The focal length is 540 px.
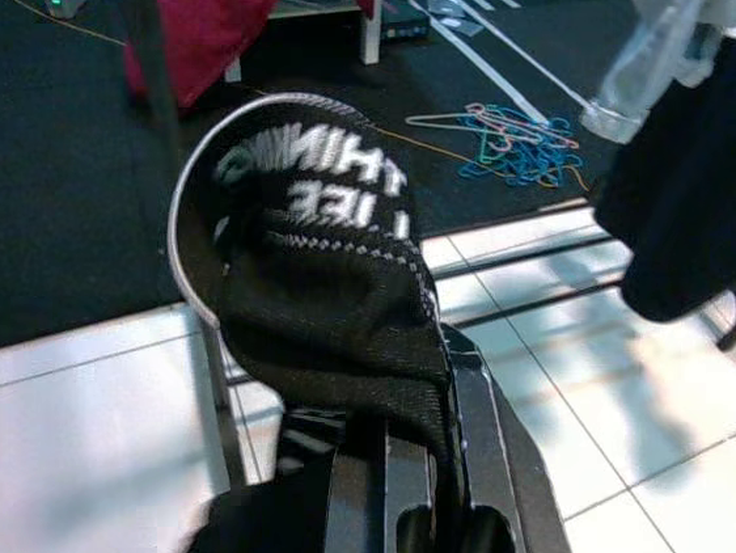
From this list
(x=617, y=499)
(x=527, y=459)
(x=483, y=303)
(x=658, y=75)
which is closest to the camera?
(x=527, y=459)

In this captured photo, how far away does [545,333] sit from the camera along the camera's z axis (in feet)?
3.514

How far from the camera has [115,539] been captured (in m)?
0.770

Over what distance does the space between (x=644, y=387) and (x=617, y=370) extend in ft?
0.190

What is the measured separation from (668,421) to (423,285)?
3.484 ft

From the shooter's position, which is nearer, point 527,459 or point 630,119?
point 527,459

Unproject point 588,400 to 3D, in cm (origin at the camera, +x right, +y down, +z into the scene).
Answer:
(41.1, 23.0, 97.3)

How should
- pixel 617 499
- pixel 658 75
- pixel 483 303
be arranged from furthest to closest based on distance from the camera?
pixel 483 303 → pixel 617 499 → pixel 658 75

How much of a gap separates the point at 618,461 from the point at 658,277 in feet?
1.090

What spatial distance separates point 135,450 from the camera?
857 millimetres

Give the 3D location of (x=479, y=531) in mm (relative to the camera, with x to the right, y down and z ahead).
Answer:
(14, 31, 64)

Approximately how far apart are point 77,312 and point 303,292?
108.5 centimetres

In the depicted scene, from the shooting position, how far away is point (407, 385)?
0.257ft

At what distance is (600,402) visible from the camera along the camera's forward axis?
973 millimetres

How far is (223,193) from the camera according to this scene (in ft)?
0.335

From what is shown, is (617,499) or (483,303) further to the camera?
(483,303)

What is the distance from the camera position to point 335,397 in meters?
0.079

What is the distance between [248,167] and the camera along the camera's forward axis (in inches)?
3.89

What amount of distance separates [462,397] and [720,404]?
115.3 cm

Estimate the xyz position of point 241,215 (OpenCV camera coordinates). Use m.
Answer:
(-0.023, -0.011, 0.099)

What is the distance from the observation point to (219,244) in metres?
0.105
